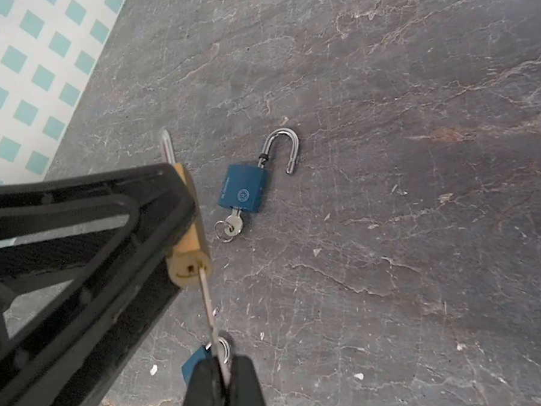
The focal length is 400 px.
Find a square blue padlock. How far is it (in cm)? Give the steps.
Location: (241, 191)
Endpoints: (237, 209), (249, 164)
Size in pixels = √((249 − 237)² + (209 − 164)²) = 47 px
Physical size ≈ 3.7 cm
Depth = focal length × physical size / size in pixels = 400 × 3.7 / 47 = 31.5 cm
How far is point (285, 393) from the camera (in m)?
0.261
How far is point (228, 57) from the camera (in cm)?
43.3
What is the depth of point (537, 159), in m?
0.226
